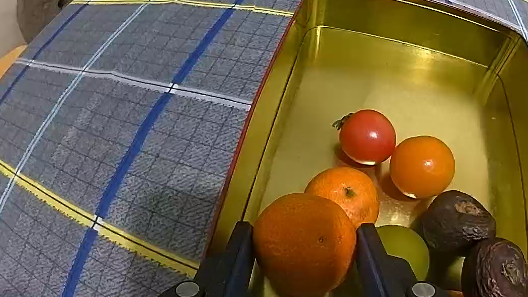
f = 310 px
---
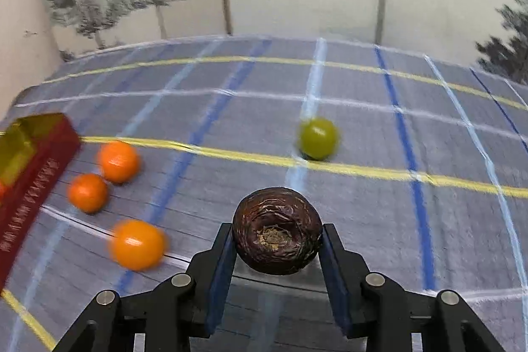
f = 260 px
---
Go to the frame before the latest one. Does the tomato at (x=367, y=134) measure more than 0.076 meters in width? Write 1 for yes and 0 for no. 0
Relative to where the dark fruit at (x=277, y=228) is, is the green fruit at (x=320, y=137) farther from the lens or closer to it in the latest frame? Farther.
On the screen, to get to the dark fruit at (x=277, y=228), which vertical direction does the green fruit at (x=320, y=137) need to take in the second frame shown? Down.
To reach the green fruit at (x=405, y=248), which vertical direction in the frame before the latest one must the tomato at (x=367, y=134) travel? Down.
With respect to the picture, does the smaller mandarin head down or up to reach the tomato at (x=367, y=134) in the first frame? Up.
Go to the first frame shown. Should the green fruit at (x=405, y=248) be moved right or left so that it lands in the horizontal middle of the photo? Left.
